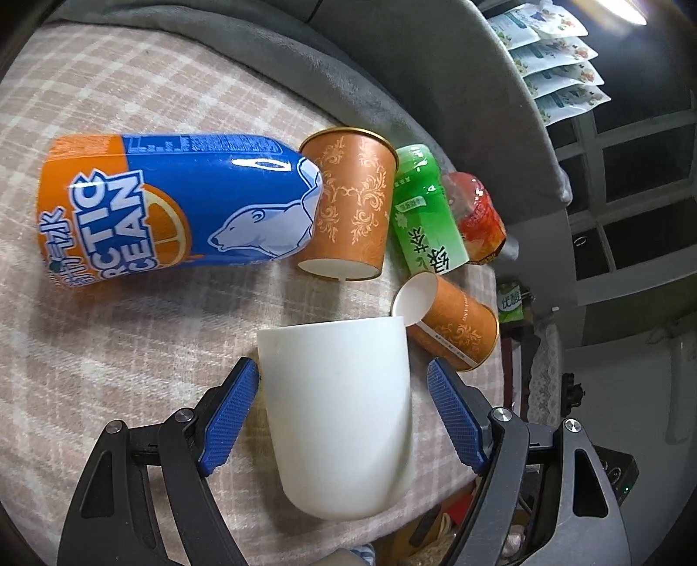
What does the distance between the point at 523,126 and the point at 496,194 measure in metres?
0.14

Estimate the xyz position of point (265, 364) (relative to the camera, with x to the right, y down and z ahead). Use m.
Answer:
(-0.033, 0.031, 0.107)

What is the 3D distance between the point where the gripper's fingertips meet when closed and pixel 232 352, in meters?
0.06

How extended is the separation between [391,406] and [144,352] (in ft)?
0.38

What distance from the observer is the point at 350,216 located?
5.49 inches

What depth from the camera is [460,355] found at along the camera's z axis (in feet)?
0.68

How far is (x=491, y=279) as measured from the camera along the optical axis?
43.1cm

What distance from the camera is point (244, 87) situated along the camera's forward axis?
0.17 meters

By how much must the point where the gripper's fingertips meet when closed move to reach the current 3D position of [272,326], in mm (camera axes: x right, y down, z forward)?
(-41, -13, 22)

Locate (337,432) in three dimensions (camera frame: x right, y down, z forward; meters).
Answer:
(-0.002, 0.053, 0.090)

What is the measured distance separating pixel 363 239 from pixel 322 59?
0.19m

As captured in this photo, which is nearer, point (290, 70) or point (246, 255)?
point (246, 255)

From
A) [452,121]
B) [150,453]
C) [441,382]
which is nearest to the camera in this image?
[150,453]

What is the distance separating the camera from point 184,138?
0.08 m

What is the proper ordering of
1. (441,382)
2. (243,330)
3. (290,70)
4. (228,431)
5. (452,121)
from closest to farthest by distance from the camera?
(228,431) → (441,382) → (243,330) → (290,70) → (452,121)

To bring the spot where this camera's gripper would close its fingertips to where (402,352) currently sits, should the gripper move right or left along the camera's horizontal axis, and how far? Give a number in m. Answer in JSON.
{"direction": "right", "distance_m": 0.025}

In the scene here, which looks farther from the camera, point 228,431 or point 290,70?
point 290,70

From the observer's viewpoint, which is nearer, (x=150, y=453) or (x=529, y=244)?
(x=150, y=453)

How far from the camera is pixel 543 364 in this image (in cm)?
86.7

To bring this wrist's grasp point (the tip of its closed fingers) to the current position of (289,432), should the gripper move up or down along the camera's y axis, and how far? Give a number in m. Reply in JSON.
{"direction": "down", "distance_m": 0.024}

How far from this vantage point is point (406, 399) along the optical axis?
10.6 centimetres

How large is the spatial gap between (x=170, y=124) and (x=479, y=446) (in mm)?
227

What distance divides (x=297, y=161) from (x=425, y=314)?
5.32 inches

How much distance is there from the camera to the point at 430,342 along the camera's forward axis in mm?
202

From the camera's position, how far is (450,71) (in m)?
0.20

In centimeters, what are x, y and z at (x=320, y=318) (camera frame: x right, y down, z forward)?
(-1.5, 1.9, 17.6)

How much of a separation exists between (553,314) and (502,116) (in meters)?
1.02
